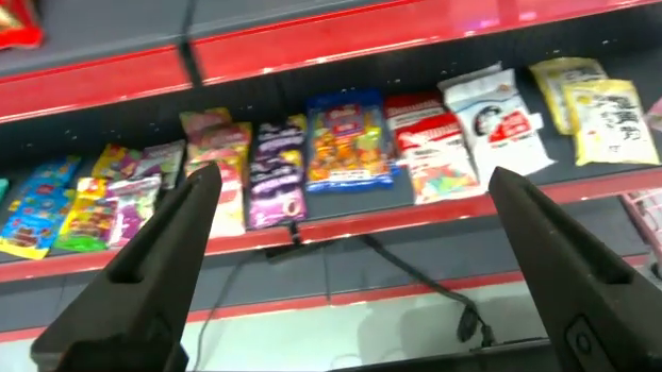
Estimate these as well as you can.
Operator: What's the range from the camera to the spot at pixel (482,93)?
[A] 18.0 cm
[B] 35.1 cm
[C] 68.3 cm
[D] 133.0 cm
Robot: [C]
Operator: How much distance lies between the spot at pixel (482,93) and the spot at pixel (598,191), point to point?
[A] 15.5 cm
[B] 28.3 cm
[C] 51.9 cm
Robot: [B]
Operator: In this picture, how far from the camera is the spot at pixel (611,145)?
[A] 62.6 cm
[B] 43.9 cm
Robot: [A]
Operator: Let me know the depth of the spot at pixel (333,67).
[A] 71.9 cm
[B] 133.4 cm
Robot: [A]
Operator: Can you see whether the spot at pixel (511,147) or the spot at pixel (299,15) is farther from the camera?
[A] the spot at pixel (299,15)
[B] the spot at pixel (511,147)
Robot: [B]
